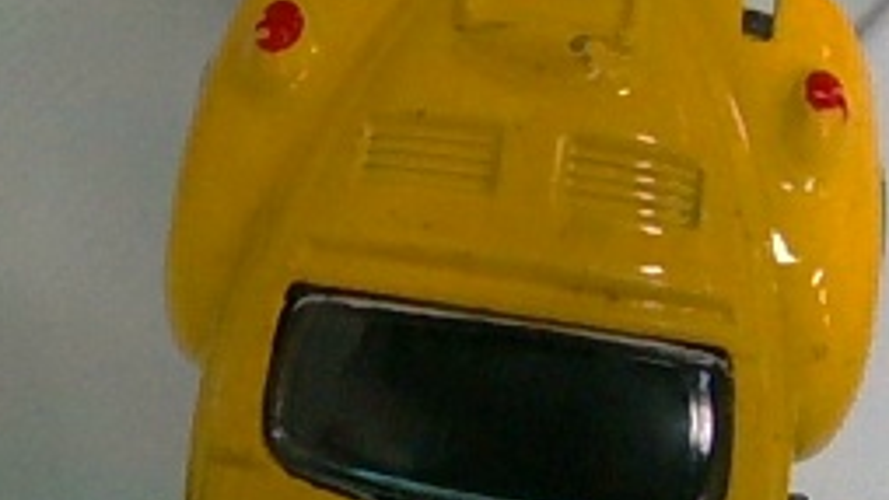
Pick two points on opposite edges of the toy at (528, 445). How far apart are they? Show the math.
True size ≈ 3.9 cm
Edges: (194, 445), (820, 445)
Size in pixels = 820 − 194 = 626 px
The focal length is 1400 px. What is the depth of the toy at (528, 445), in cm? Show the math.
Depth = focal length × true size / size in pixels = 1400 × 3.9 / 626 = 8.7 cm
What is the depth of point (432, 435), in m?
0.079
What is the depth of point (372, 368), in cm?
8.0
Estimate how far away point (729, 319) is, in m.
0.078
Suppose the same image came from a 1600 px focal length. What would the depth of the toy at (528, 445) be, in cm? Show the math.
Depth = focal length × true size / size in pixels = 1600 × 3.9 / 626 = 10.0 cm
